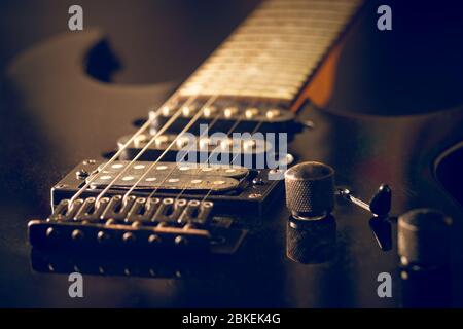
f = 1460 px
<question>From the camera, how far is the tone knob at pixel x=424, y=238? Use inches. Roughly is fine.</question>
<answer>20</answer>
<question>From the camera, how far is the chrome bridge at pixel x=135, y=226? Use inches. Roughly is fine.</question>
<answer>22</answer>
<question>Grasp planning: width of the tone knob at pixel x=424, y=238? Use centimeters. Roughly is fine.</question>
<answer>2</answer>
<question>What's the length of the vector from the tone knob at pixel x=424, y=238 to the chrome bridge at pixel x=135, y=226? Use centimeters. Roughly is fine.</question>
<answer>11</answer>
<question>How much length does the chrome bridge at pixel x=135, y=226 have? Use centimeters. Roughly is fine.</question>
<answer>8</answer>
